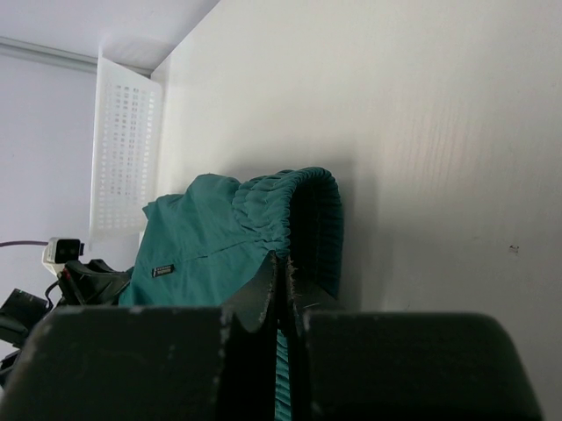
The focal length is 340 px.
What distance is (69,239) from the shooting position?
0.571 m

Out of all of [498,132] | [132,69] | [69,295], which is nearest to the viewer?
[498,132]

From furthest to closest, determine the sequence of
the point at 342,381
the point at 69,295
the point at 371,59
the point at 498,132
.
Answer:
the point at 69,295 → the point at 371,59 → the point at 498,132 → the point at 342,381

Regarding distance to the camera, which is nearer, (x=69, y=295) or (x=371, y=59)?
(x=371, y=59)

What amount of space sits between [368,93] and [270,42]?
0.449ft

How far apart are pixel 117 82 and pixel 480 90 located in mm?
566

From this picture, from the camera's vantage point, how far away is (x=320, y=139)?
220mm

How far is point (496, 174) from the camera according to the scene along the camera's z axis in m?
0.127

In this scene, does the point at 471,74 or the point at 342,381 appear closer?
the point at 342,381

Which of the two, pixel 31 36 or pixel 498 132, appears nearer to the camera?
pixel 498 132

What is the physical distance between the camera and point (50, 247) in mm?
547

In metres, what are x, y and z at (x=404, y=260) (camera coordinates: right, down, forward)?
(0.054, 0.019, 0.159)

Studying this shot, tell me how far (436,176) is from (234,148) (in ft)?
0.741

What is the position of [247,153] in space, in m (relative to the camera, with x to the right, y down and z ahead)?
(-0.035, -0.057, 0.312)

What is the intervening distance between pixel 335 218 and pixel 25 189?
0.814m

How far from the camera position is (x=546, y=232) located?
0.113m

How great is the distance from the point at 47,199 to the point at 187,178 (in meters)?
0.502

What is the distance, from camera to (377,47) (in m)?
0.183

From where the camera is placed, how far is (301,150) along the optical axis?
23.7 cm

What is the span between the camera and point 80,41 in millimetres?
603

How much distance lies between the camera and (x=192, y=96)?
46.6 centimetres

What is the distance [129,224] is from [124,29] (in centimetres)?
31.8

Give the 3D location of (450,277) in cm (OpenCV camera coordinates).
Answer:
(6.6, 2.4, 14.0)
